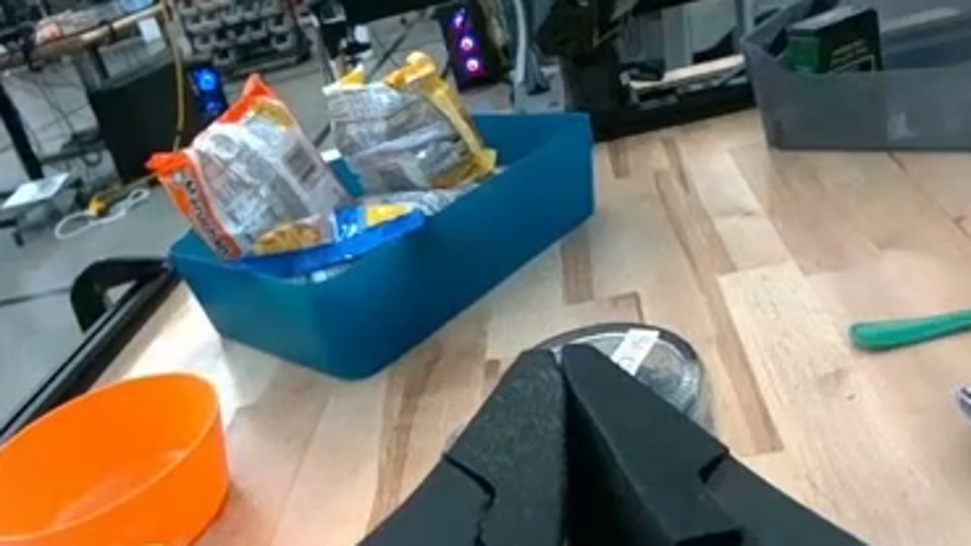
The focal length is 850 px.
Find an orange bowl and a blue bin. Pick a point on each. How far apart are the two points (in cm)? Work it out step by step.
Orange bowl: pixel (74, 492), depth ~ 42.7 cm
Blue bin: pixel (347, 321), depth ~ 46.5 cm
Gap in the image plane ~ 15.6 cm
Depth gap = 46.5 - 42.7 = 3.8 cm
Total distance = sqrt(gap in the image plane**2 + depth gap**2) = sqrt(15.6**2 + 3.8**2) = 16.1 cm
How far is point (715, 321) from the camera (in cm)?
43.9
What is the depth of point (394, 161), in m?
0.60
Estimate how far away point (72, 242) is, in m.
3.90
